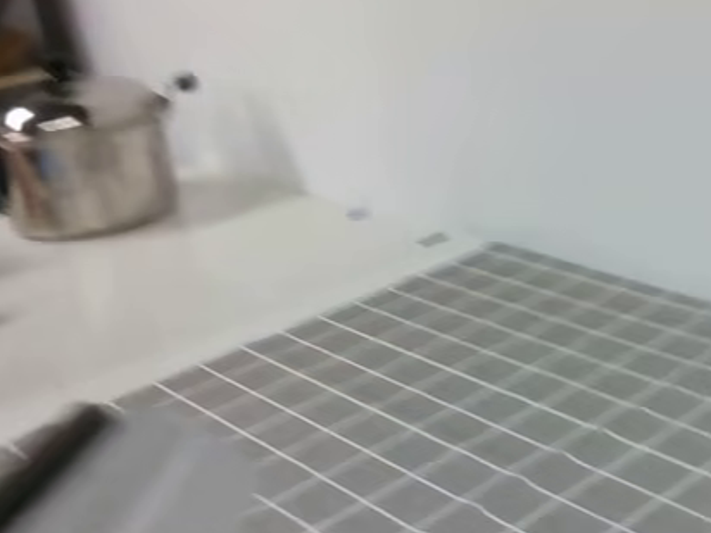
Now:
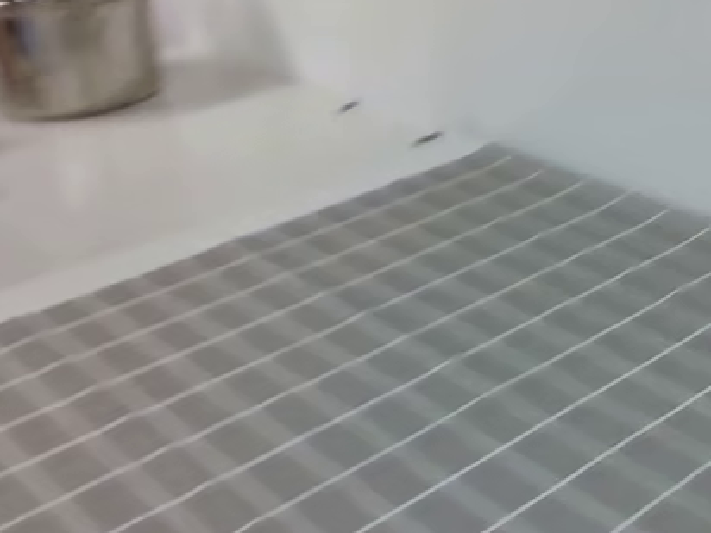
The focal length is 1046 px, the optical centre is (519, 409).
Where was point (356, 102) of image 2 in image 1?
[364, 209]
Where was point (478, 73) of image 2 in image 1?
[475, 177]
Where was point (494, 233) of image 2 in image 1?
[495, 324]
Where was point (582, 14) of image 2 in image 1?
[569, 118]
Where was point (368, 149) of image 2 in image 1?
[373, 252]
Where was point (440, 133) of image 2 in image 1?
[443, 235]
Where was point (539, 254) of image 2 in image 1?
[538, 342]
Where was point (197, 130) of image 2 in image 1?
[211, 243]
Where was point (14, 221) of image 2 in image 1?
[38, 336]
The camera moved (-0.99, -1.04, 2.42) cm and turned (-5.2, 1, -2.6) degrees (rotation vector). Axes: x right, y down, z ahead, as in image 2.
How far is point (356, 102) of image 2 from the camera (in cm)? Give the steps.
Match in image 1: (364, 209)
Lens distortion: small
Without the rotation = (364, 209) rotated by (5.2, -1, 2.6) degrees = (353, 100)
Disparity in x = 353 - 356 = -3 px, too small to triangulate
Depth ≈ 116.3 cm
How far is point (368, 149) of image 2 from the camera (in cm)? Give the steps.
Match in image 1: (373, 252)
Lens distortion: small
Without the rotation = (373, 252) rotated by (5.2, -1, 2.6) degrees = (361, 146)
Disparity in x = 361 - 368 = -7 px, too small to triangulate
Depth ≈ 103.8 cm
